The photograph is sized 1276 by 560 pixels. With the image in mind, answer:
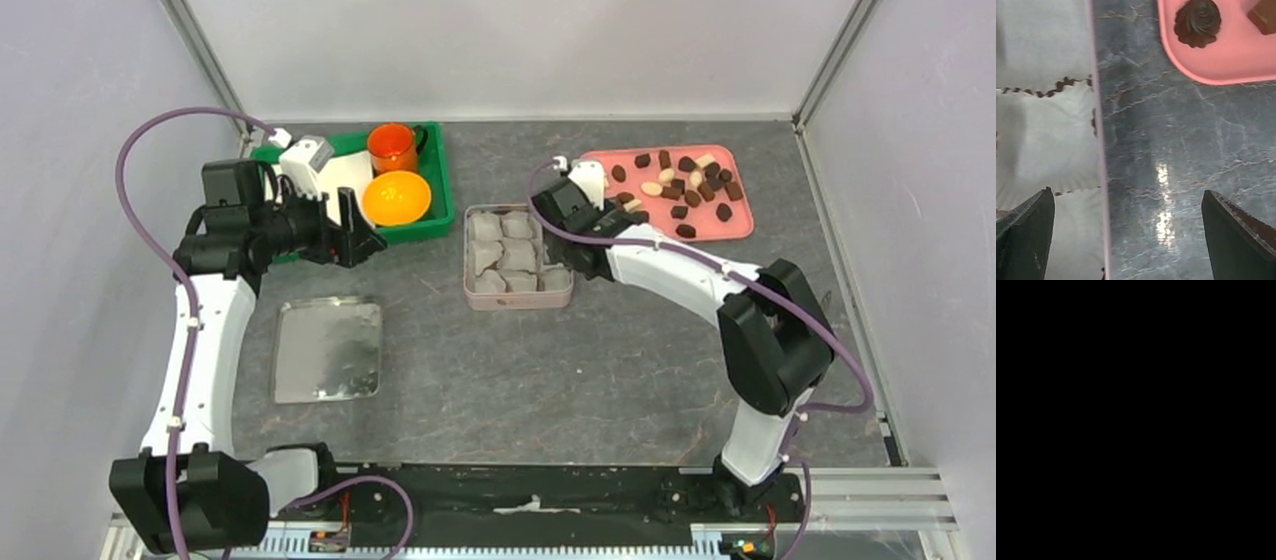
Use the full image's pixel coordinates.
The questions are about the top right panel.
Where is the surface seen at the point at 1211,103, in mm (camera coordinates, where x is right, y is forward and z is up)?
(48, 234, 23)

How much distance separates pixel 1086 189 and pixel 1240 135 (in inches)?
4.09

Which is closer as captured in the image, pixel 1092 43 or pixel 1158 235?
pixel 1092 43

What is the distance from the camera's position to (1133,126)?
230 mm

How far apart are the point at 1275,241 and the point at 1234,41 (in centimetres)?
16.5

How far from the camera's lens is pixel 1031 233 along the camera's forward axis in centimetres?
11.6

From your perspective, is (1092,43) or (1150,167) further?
(1150,167)

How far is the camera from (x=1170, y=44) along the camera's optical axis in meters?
0.23

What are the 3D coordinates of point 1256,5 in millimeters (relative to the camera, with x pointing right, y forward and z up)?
(71, 216, 79)

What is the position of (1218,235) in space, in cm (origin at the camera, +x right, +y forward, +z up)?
(2.8, 12.4, -3.3)

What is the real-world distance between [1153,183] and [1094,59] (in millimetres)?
86

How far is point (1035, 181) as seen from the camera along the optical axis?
0.22 metres

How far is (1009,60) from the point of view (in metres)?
0.22

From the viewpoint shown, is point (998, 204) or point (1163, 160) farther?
point (1163, 160)

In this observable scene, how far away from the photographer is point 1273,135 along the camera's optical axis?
239mm

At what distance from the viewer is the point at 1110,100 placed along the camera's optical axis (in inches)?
8.96

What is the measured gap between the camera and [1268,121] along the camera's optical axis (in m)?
0.24

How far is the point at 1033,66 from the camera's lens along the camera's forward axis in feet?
0.73

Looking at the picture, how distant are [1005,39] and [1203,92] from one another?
0.412 feet

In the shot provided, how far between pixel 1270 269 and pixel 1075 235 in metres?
0.17

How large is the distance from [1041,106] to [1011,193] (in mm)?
54
